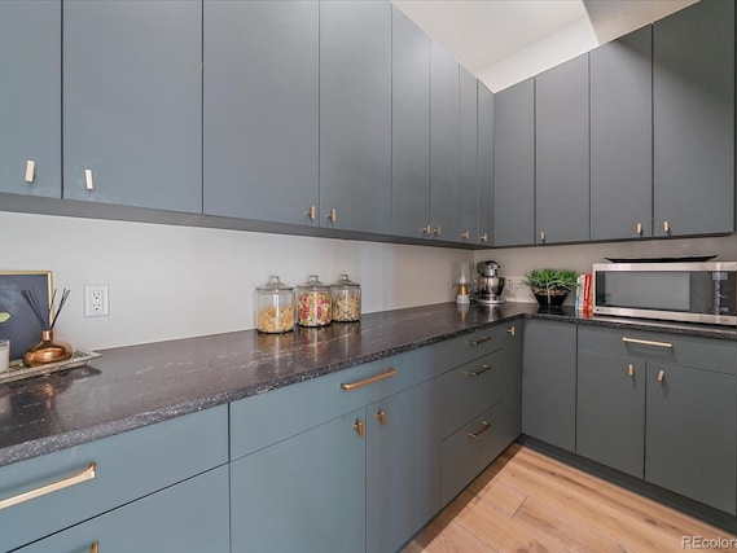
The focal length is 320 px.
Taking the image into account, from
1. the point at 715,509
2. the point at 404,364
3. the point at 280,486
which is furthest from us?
the point at 715,509

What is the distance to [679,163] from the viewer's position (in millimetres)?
1905

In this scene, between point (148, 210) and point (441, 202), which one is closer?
point (148, 210)

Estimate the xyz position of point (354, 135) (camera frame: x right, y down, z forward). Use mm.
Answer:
(-71, -659, 1501)

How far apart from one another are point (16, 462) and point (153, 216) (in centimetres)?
80

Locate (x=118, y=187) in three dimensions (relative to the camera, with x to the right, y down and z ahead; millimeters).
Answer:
(-706, -252, 869)

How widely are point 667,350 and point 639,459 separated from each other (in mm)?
606

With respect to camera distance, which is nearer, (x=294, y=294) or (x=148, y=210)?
(x=148, y=210)

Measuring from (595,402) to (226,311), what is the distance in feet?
6.84

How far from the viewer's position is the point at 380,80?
1611 millimetres

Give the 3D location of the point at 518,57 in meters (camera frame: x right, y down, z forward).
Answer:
(1.29, -1.89, 2.87)

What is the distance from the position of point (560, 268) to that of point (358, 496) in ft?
7.43

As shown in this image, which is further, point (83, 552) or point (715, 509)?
point (715, 509)

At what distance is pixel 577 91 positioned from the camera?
7.35 ft

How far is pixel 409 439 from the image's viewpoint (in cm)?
129

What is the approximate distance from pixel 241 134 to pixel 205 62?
230 millimetres

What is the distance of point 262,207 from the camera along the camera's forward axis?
118cm

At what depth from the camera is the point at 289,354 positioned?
1130mm

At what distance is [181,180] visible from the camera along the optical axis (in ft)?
3.23

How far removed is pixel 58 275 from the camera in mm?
1023

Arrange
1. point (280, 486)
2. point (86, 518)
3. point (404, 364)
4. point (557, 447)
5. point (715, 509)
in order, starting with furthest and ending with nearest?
point (557, 447) > point (715, 509) > point (404, 364) > point (280, 486) > point (86, 518)

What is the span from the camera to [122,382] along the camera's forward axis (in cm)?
82

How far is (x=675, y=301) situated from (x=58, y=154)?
8.83 feet
